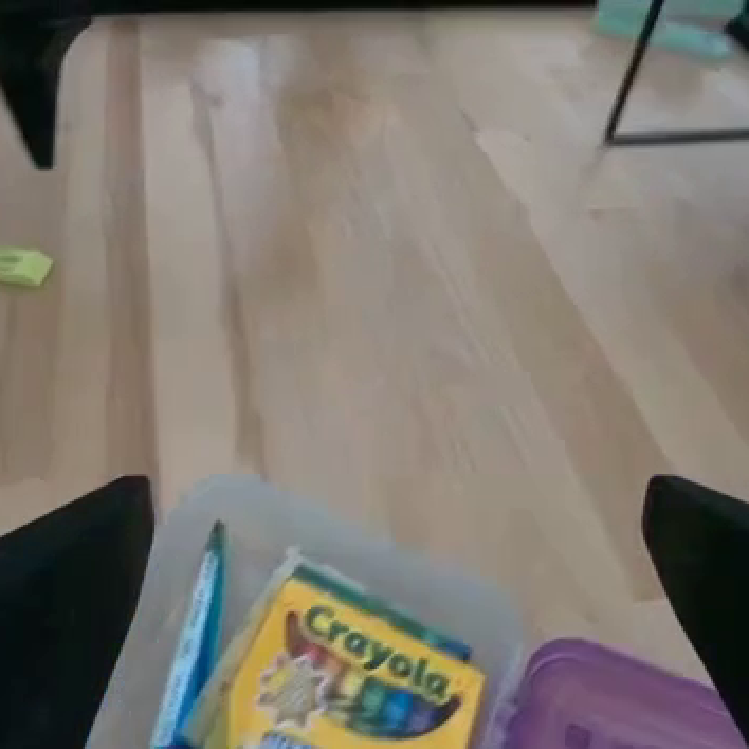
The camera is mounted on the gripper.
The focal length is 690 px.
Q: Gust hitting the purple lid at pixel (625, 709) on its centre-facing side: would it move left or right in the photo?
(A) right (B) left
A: (A) right
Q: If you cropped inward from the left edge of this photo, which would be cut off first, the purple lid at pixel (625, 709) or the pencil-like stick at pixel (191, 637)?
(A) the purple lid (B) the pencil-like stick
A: (B) the pencil-like stick
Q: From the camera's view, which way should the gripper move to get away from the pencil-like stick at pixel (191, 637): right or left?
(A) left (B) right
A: (B) right
